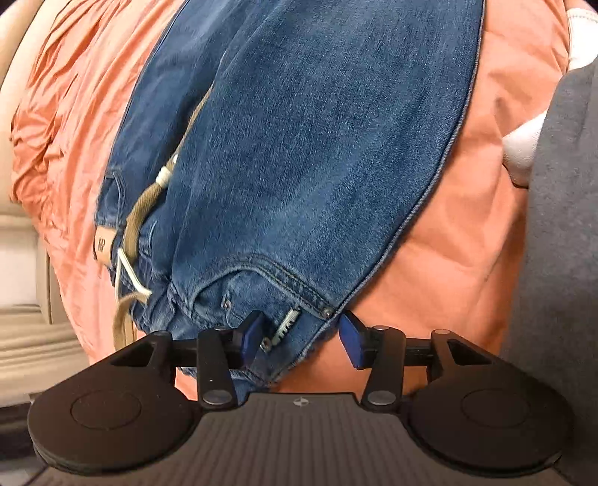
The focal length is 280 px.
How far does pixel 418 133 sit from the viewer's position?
132mm

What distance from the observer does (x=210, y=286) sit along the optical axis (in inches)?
6.71

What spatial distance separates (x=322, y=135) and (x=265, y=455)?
0.15m

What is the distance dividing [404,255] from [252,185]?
0.319ft

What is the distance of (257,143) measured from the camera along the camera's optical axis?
0.530 feet

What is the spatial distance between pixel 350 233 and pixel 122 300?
0.22 m

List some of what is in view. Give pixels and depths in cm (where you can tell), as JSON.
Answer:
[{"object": "jeans", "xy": [318, 150], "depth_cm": 15.5}, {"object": "grey sleeve", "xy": [561, 224]}, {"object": "tan drawstring", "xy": [140, 219], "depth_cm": 22.9}, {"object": "orange bedsheet", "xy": [441, 262], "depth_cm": 13.0}, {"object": "small leather tag", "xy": [104, 245], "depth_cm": 28.0}]

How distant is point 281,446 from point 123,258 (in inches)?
9.47

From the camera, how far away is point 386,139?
0.14 m

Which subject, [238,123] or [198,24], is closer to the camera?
[238,123]

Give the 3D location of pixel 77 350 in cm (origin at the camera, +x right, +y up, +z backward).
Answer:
(-94.8, -42.2, -84.2)

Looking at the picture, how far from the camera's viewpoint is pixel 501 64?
0.338 feet

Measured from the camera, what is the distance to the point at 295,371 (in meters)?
0.16

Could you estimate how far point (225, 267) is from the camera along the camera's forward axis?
0.17m

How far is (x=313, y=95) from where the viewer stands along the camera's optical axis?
153mm

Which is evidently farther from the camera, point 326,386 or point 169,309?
point 169,309

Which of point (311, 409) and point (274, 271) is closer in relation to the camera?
point (311, 409)

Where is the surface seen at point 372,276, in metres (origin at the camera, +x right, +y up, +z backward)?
(0.037, -0.013, -0.139)
